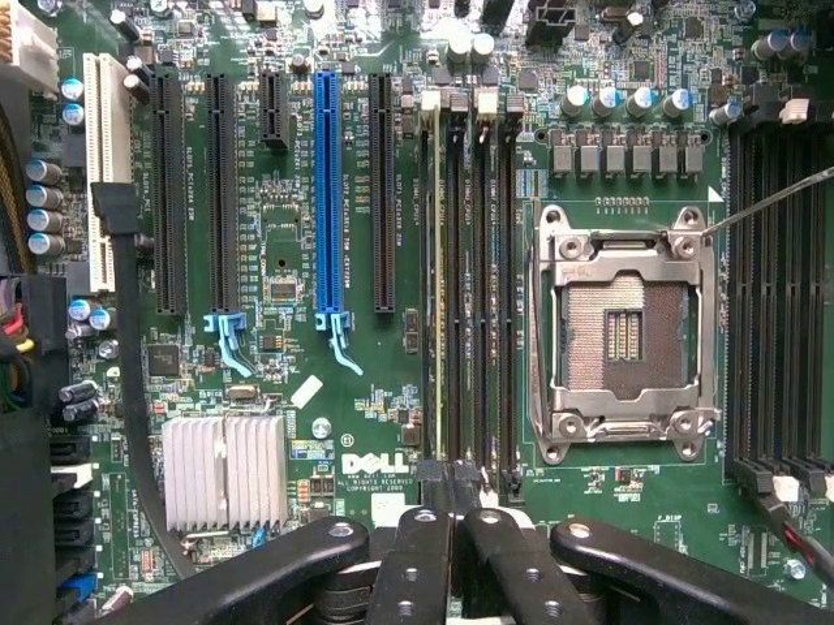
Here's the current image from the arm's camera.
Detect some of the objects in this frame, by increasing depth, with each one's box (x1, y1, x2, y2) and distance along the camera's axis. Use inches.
1. black flat cable: [91, 182, 197, 578], 7.1 in
2. silver cylindrical capacitor: [25, 159, 63, 185], 7.5 in
3. silver cylindrical capacitor: [25, 185, 64, 210], 7.5 in
4. blue expansion slot: [314, 70, 362, 375], 7.5 in
5. silver cylindrical capacitor: [27, 208, 64, 234], 7.5 in
6. silver cylindrical capacitor: [27, 233, 66, 257], 7.5 in
7. black expansion slot: [259, 70, 292, 150], 7.5 in
8. black expansion slot: [205, 74, 238, 312], 7.6 in
9. black expansion slot: [150, 70, 188, 315], 7.6 in
10. silver cylindrical capacitor: [89, 307, 116, 332], 7.6 in
11. silver cylindrical capacitor: [472, 33, 495, 64], 7.7 in
12. silver cylindrical capacitor: [59, 380, 98, 404], 7.7 in
13. black expansion slot: [369, 73, 396, 312], 7.7 in
14. silver cylindrical capacitor: [560, 85, 589, 117], 7.8 in
15. silver cylindrical capacitor: [626, 87, 654, 118], 7.8 in
16. silver cylindrical capacitor: [592, 86, 622, 117], 7.8 in
17. silver cylindrical capacitor: [662, 89, 691, 118], 7.8 in
18. silver cylindrical capacitor: [709, 102, 743, 126], 7.8 in
19. silver cylindrical capacitor: [751, 30, 790, 61], 7.9 in
20. green computer motherboard: [23, 0, 834, 609], 8.0 in

